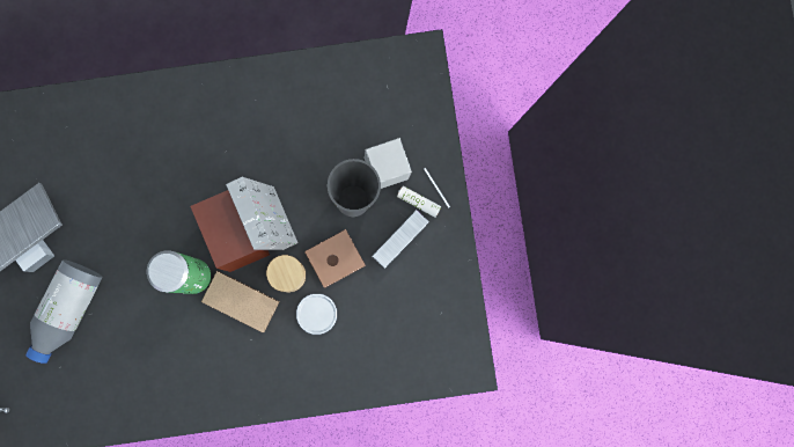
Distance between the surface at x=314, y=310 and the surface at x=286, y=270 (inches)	3.4
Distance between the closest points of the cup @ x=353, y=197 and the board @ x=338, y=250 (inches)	0.8
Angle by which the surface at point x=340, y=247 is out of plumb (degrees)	90
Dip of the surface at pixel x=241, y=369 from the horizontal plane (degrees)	0
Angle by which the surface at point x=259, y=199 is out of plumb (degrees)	13
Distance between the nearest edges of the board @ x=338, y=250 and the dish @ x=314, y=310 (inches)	0.4
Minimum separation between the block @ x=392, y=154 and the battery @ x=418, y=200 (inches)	0.3
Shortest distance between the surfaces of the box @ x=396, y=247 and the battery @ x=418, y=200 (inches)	0.3
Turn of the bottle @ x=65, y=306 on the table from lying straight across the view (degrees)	64
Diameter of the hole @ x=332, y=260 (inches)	0.7
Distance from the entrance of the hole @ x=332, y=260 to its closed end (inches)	0.5
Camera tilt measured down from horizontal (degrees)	81
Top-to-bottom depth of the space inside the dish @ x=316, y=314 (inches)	0.3
